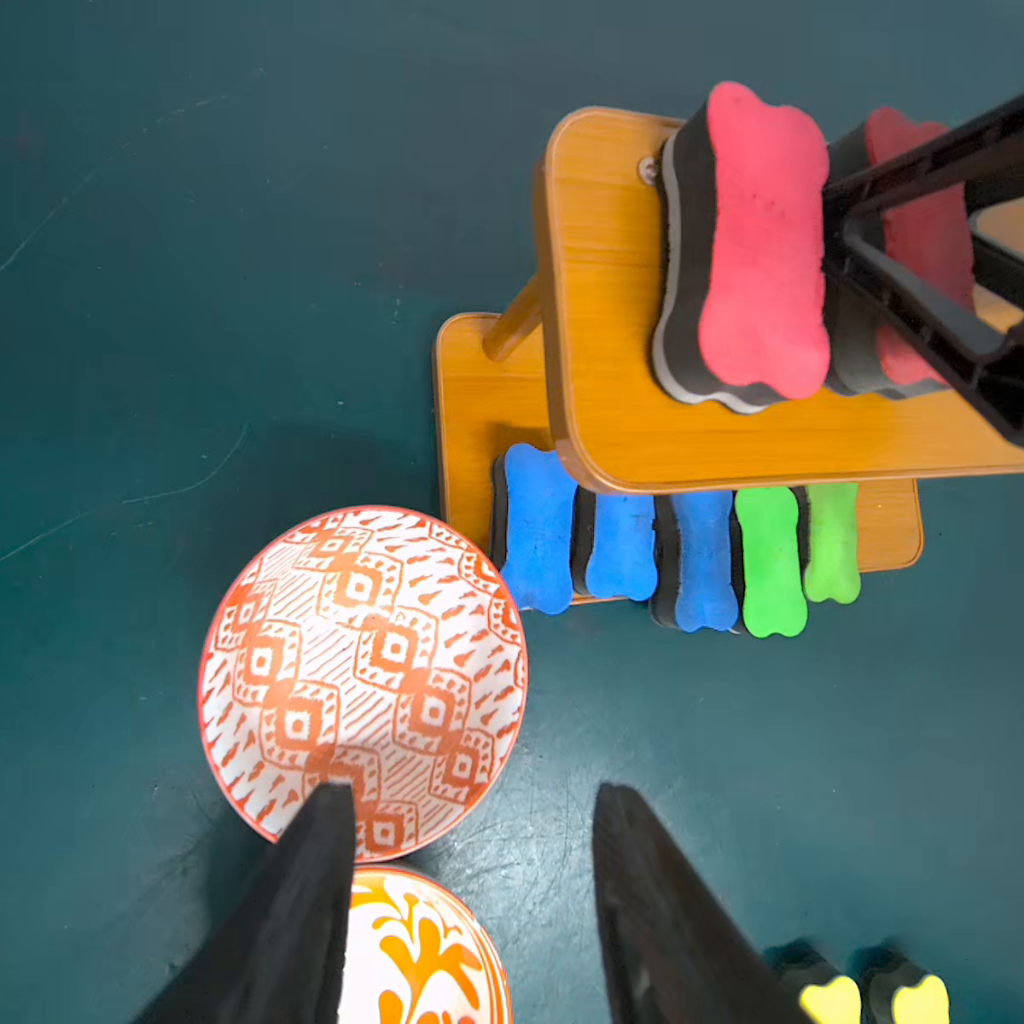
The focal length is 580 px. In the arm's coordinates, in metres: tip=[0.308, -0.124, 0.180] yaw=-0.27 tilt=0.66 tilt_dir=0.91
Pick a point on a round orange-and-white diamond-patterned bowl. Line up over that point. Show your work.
Round orange-and-white diamond-patterned bowl: pixel (362, 666)
Where the gripper would land: (371, 673)
Offset right in the image ~ -0.004 m
Offset up in the image ~ 0.002 m
Image right, in the arm's axes = (cos(yaw), sin(yaw)) = (cos(-0.27), sin(-0.27)) = (0.964, -0.267)
Image up, in the arm's axes = (-sin(yaw), cos(yaw)) = (0.267, 0.964)
Move = offset right * image right + offset up * image up = -0.004 * (0.964, -0.267) + 0.002 * (0.267, 0.964) = (-0.003, 0.003) m
Goal = tip + move = (0.308, -0.124) + (-0.003, 0.003) = (0.305, -0.121) m
Distance to move = sqrt((-0.003)**2 + 0.003**2) = 0.004 m
Lined up before moving (within 0.02 m)? 0.004 < 0.02, so yes
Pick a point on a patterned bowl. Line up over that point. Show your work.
Patterned bowl: pixel (419, 965)
Where the gripper would land: (371, 673)
Offset right in the image ~ 0.015 m
Offset up in the image ~ -0.092 m
Image right, in the arm's axes = (cos(yaw), sin(yaw)) = (cos(-0.27), sin(-0.27)) = (0.964, -0.267)
Image up, in the arm's axes = (-sin(yaw), cos(yaw)) = (0.267, 0.964)
Move = offset right * image right + offset up * image up = 0.015 * (0.964, -0.267) + (-0.092) * (0.267, 0.964) = (-0.010, -0.093) m
Goal = tip + move = (0.308, -0.124) + (-0.010, -0.093) = (0.298, -0.217) m
Distance to move = sqrt((-0.010)**2 + (-0.093)**2) = 0.094 m
Lined up before moving (within 0.02 m)? 0.094 >= 0.02, so no
